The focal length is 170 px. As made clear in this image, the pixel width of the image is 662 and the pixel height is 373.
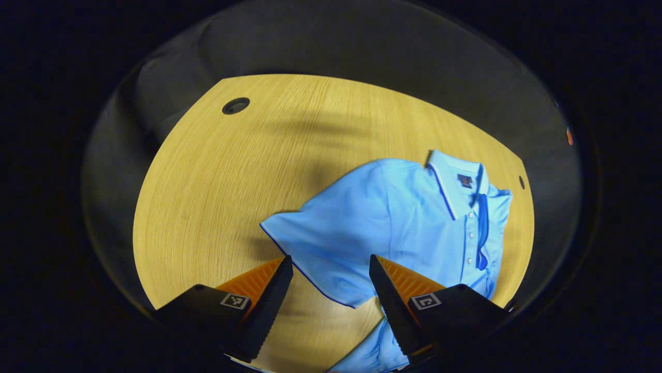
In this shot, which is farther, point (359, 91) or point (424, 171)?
point (359, 91)

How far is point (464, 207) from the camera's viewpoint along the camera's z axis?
0.199 meters

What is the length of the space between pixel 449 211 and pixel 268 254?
0.836 feet

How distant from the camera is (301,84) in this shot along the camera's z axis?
284 mm

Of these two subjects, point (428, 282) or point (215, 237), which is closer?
point (428, 282)

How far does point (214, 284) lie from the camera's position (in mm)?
142

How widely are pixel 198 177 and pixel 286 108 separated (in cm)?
19.7

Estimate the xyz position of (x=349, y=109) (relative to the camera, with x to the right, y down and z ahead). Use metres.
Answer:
(0.035, -0.164, 0.260)

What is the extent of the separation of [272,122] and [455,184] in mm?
320

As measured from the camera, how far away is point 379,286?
108 millimetres

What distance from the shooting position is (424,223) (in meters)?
0.191

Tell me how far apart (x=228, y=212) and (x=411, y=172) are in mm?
252

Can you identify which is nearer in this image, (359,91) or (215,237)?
(215,237)

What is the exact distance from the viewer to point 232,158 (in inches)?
8.28

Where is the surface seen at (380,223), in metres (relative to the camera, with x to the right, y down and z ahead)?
(0.059, 0.044, 0.185)

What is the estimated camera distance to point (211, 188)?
191mm

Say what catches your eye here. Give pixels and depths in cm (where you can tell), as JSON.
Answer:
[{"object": "worktop", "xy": [217, 171], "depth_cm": 20.1}, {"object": "unfolded sleeve", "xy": [315, 248]}, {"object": "shirt", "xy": [408, 217], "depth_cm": 19.2}]

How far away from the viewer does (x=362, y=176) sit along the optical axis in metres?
0.206
